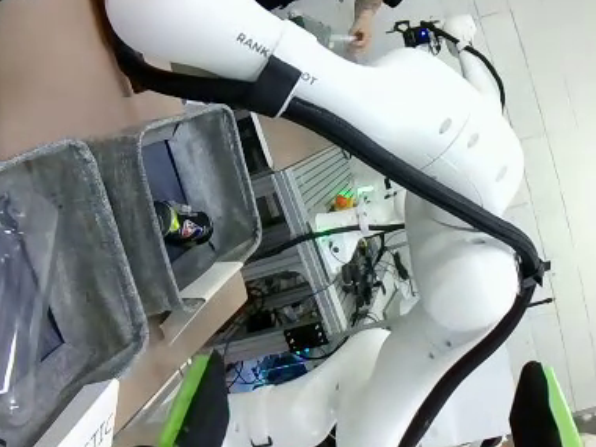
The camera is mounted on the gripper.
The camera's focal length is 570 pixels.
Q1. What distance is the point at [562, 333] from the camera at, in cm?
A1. Its depth is about 337.9 cm.

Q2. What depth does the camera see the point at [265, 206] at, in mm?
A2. I'd estimate 1940 mm.

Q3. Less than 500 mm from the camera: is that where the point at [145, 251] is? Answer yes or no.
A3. No

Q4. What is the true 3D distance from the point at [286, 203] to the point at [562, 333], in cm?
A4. Roughly 242.8 cm in a straight line.

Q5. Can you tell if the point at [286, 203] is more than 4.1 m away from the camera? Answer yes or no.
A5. No

